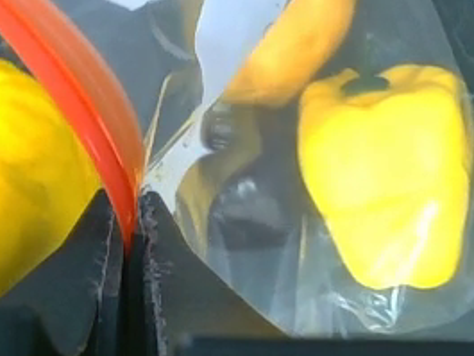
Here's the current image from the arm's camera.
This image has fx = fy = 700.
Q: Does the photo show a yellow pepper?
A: Yes
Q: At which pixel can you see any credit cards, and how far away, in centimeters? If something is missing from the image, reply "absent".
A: absent
